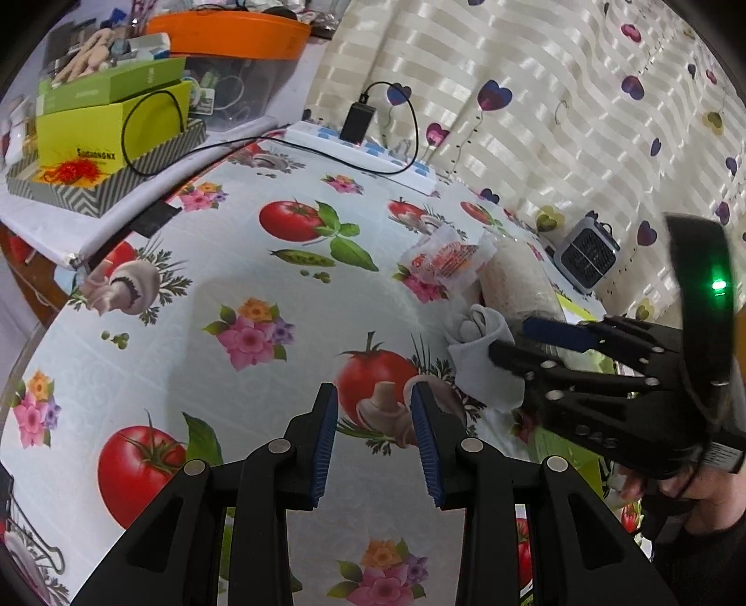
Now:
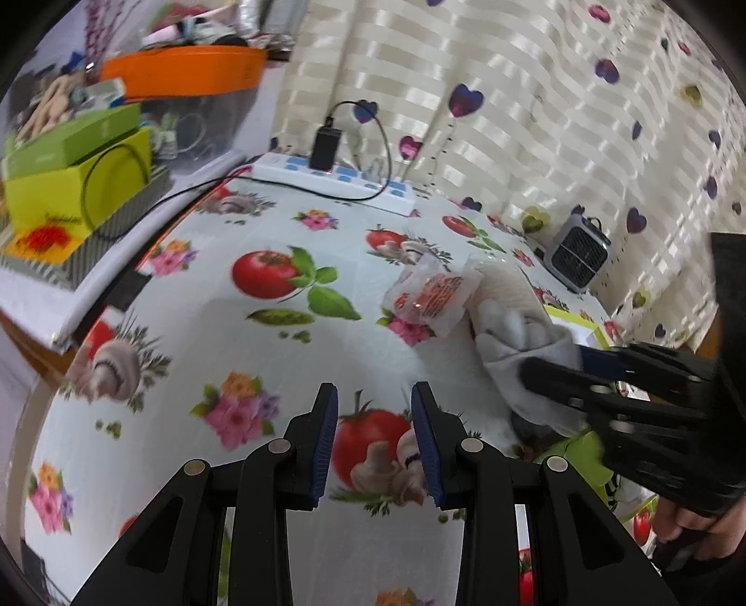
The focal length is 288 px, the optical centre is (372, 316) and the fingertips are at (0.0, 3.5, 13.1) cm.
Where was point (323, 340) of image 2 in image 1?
[342, 283]
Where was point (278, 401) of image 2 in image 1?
[293, 329]
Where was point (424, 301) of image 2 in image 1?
[440, 263]
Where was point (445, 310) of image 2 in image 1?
[459, 273]
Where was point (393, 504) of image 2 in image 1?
[395, 445]
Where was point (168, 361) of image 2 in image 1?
[187, 282]
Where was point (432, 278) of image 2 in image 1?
[449, 244]
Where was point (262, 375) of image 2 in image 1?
[280, 304]
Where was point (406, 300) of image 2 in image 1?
[423, 260]
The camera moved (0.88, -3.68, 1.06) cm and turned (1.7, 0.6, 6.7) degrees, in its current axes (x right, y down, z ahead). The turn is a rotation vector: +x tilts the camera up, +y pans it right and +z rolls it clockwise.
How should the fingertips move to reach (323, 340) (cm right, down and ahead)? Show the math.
Same point in image 1: (342, 283)
Lens distortion: small
Without the rotation = (342, 283) rotated by (-1.7, -0.6, -6.7) degrees = (336, 295)
Disparity in y = 295 - 340 = -45 px
Pixels from centre = 295 - 316 = -21 px
Depth = (focal length * move down - pixels from centre * move ahead) / disparity = (288 * (-3.68) - (-21) * 1.06) / (-45) = (-1059.84 - (-22.26)) / (-45) = -1037.58 / (-45) = 23.1 cm
Right of the camera = (x - centre x) * depth / focal length = (323 - 372) * 23.1 / 288 = -3.9 cm
Down from the camera = (y - centre y) * depth / focal length = (340 - 316) * 23.1 / 288 = 1.9 cm
From the fingertips = (right, down, depth) - fingertips = (-3.9, 1.9, 23.1) - (0.0, 3.5, 13.1) = (-3.9, -1.6, 10.0) cm
Between the fingers? no
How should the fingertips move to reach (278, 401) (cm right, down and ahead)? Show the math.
Same point in image 1: (293, 329)
Lens distortion: too large to triangulate
Estimated depth ~ 18.3 cm
Right of the camera ~ -6.4 cm
Down from the camera ~ 5.8 cm
From the fingertips = (right, down, depth) - fingertips = (-6.4, 5.8, 18.3) - (0.0, 3.5, 13.1) = (-6.4, 2.3, 5.2) cm
Between the fingers? no
